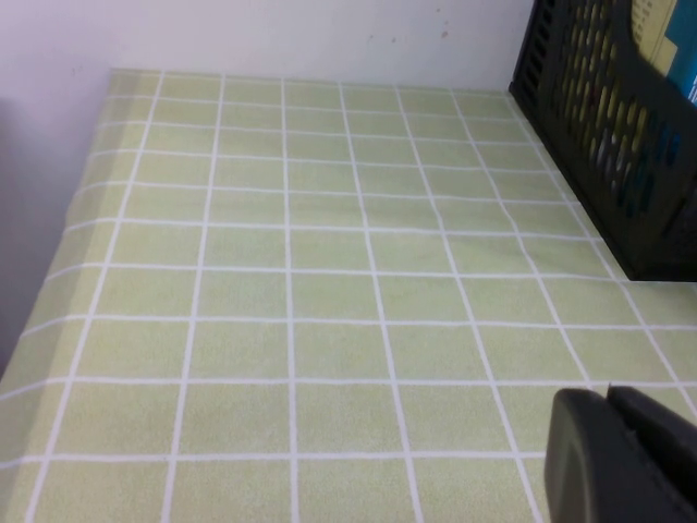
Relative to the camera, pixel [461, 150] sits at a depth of 0.514 metres.
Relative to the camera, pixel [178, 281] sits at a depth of 0.363 metres.
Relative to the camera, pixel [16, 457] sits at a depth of 0.272 metres.
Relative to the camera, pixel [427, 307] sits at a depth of 0.366 metres.
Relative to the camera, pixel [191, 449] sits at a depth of 0.283 metres.
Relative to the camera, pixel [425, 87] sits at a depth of 0.598 metres.
